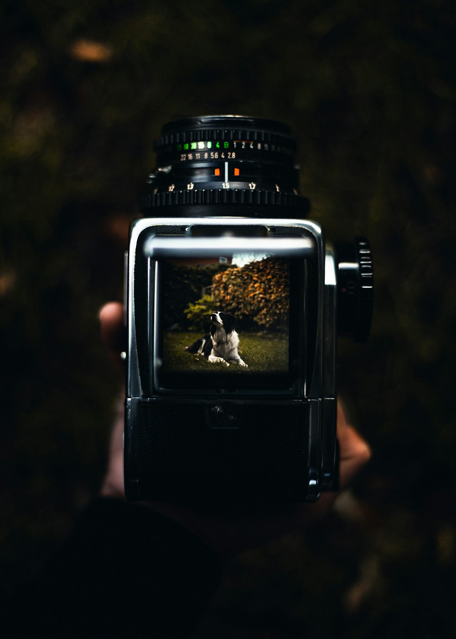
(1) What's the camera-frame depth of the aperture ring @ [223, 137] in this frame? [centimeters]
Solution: That's 39.9 cm.
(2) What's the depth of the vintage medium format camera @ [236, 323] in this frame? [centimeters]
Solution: That's 39.3 cm.
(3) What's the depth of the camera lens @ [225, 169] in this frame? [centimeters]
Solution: That's 40.1 cm.
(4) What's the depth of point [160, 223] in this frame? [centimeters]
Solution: That's 38.9 cm.
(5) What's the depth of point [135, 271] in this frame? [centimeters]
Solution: That's 39.1 cm.
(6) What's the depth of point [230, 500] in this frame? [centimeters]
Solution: That's 39.7 cm.
